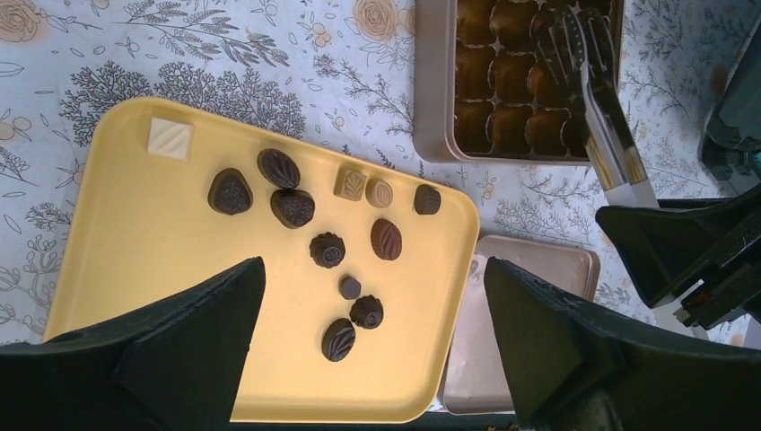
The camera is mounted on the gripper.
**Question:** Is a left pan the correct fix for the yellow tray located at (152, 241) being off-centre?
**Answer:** Yes

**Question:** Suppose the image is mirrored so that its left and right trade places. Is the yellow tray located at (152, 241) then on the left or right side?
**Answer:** Right

